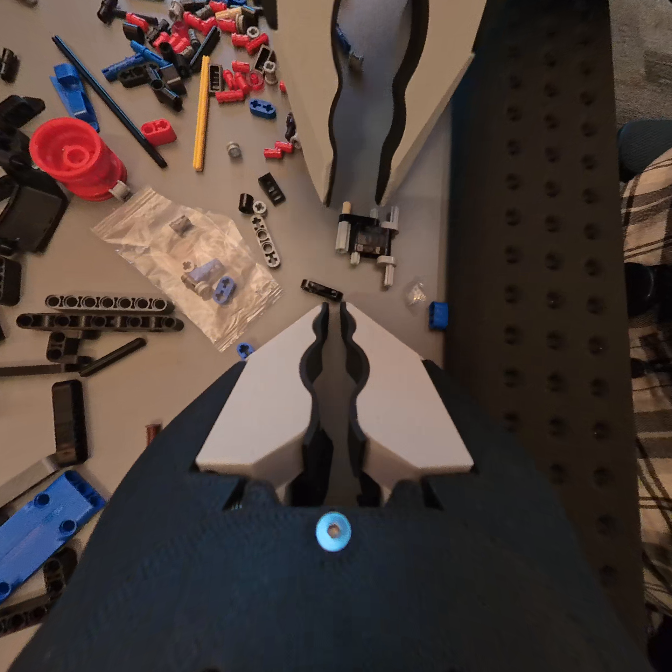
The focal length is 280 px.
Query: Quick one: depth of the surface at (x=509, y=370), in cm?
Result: It's roughly 14.1 centimeters from the lens.
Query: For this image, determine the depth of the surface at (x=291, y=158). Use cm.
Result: The camera is 16.7 centimeters from the surface at (x=291, y=158).
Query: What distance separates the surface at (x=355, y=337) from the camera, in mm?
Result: About 106 millimeters from the camera.
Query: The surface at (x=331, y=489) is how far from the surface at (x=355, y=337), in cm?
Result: Looks like 8.8 centimeters.
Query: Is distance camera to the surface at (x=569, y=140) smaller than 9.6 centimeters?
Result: no
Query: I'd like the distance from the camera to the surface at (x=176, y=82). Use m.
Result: Roughly 0.157 meters from the viewpoint.
